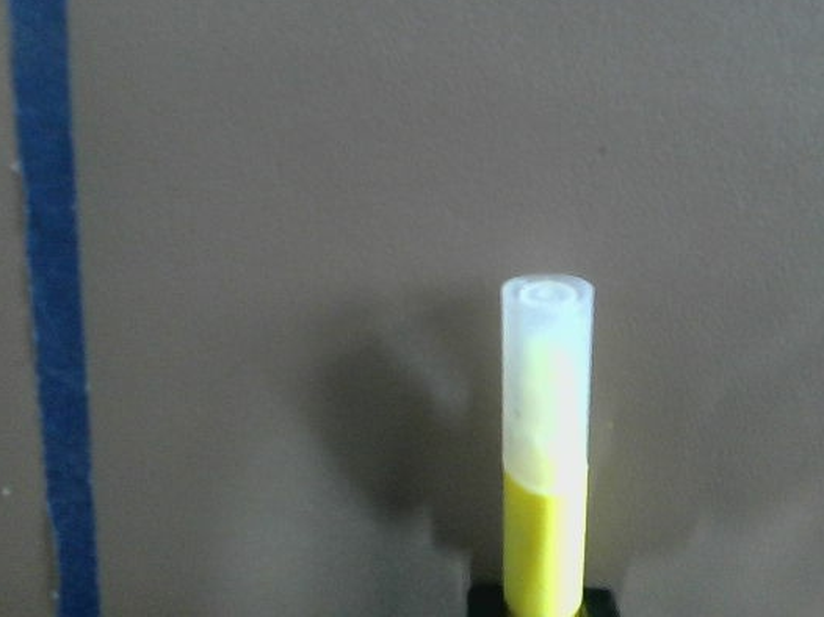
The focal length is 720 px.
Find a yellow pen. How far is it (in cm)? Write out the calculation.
Position in the image: (544, 307)
Edges: (503, 446), (586, 446)
Apparent span = 586 - 503 = 83 px
Actual span ≈ 1.5 cm
Distance from the camera = focal length * actual span / apparent span = 720 * 1.5 / 83 = 13.0 cm
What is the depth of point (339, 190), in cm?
12.9
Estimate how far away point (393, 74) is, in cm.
12.2
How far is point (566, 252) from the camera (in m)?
0.131
